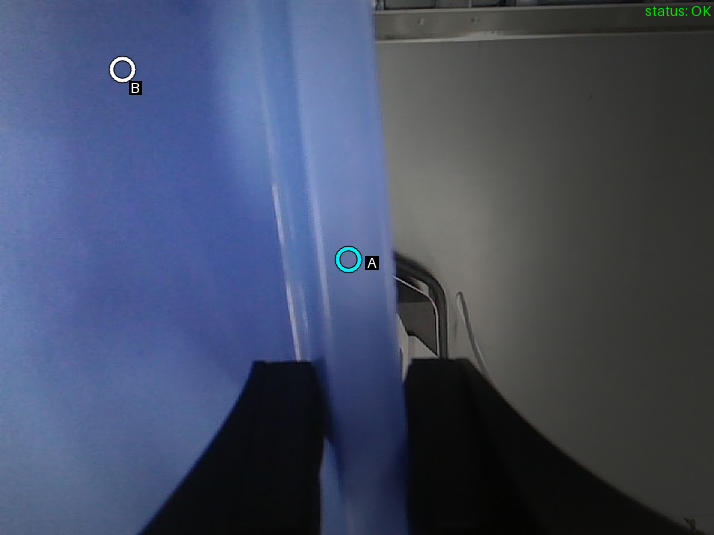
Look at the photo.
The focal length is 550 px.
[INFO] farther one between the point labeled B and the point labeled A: The point labeled B.
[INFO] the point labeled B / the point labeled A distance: 4.0 inches.
